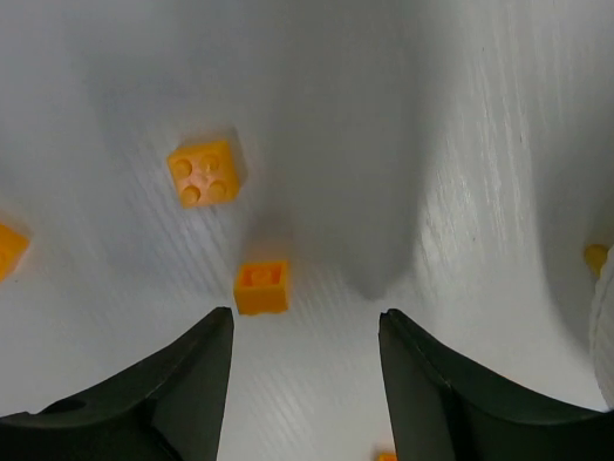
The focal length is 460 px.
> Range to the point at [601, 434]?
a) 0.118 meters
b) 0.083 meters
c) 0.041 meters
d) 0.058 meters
c)
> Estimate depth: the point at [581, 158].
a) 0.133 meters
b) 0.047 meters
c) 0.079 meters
a)
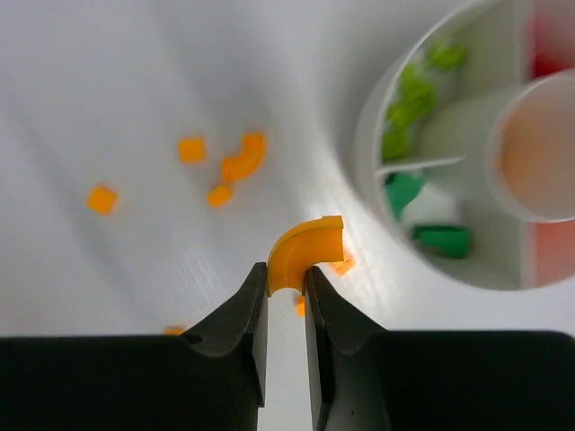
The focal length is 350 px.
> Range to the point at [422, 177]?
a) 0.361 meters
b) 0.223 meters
b)
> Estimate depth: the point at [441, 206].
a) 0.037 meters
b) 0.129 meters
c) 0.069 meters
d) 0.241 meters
d)
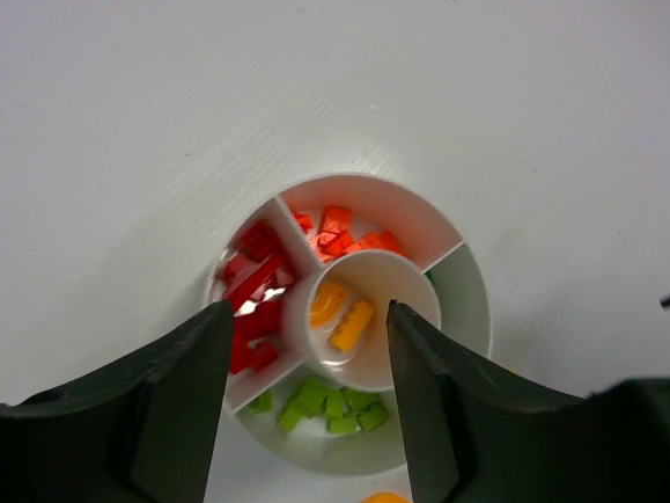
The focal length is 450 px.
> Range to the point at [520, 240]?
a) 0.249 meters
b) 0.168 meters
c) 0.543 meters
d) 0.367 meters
d)
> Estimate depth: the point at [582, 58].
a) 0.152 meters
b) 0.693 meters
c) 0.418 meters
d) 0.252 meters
c)
